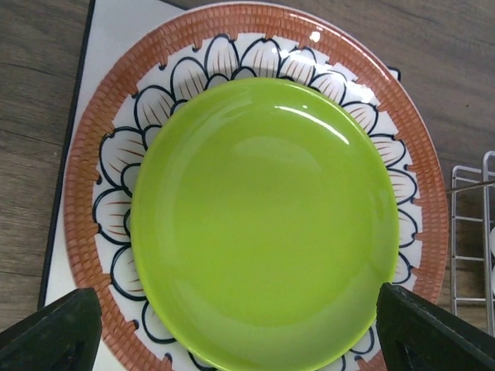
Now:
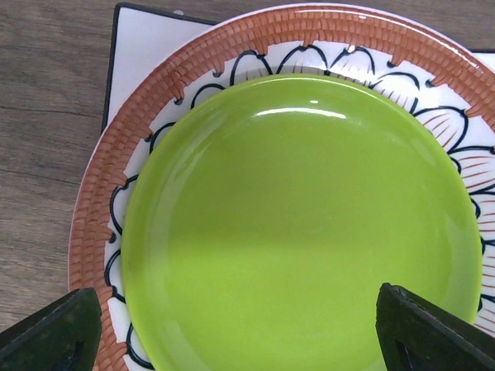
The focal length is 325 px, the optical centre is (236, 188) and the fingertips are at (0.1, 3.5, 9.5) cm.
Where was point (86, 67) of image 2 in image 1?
[53, 27]
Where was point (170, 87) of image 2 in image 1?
[157, 52]
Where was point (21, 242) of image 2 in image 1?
out of view
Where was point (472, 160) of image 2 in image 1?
[380, 144]
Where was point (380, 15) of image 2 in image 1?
[323, 24]
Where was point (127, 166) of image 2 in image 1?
[115, 117]
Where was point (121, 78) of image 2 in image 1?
[97, 40]
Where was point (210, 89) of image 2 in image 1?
[188, 61]
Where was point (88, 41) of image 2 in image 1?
[56, 3]
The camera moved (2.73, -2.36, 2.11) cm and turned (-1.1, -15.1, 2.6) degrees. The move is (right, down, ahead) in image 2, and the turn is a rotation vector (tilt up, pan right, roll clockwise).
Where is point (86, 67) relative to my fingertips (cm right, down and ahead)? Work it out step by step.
Match in image 1: (53, 27)
Lens distortion: small
Corrected for the turn = (53, 27) rotated by (1.1, 15.1, -2.6) degrees = (146, 42)
Disparity in x = 146 - 86 = 60 px
Pixels from centre = 146 - 236 = -90 px
Depth = (focal length * move right - pixels from centre * move ahead) / disparity = (325 * 2.73 - (-90) * 2.11) / 60 = (887.25 - (-189.9)) / 60 = 1077.15 / 60 = 18.0 cm
Right of the camera = (x - centre x) * depth / focal length = (86 - 236) * 18.0 / 325 = -8.3 cm
Down from the camera = (y - centre y) * depth / focal length = (67 - 188) * 18.0 / 325 = -6.7 cm
Offset = (right, down, depth) - fingertips = (-8.3, -6.7, 18.0) - (0.1, 3.5, 9.5) = (-8.4, -10.2, 8.5) cm
Between the fingers? no
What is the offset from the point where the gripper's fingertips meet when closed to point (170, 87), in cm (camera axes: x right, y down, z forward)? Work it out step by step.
Match in image 1: (157, 52)
Lens distortion: small
Corrected for the turn = (157, 52) rotated by (1.1, 15.1, -2.6) degrees = (238, 51)
Disparity in x = 238 - 170 = 68 px
Pixels from centre = 238 - 236 = 2 px
Depth = (focal length * move right - pixels from centre * move ahead) / disparity = (325 * 2.73 - 2 * 2.11) / 68 = (887.25 - 4.22) / 68 = 883.03 / 68 = 13.0 cm
Right of the camera = (x - centre x) * depth / focal length = (170 - 236) * 13.0 / 325 = -2.6 cm
Down from the camera = (y - centre y) * depth / focal length = (87 - 188) * 13.0 / 325 = -4.0 cm
Offset = (right, down, depth) - fingertips = (-2.6, -4.0, 13.0) - (0.1, 3.5, 9.5) = (-2.7, -7.5, 3.5) cm
Between the fingers? no
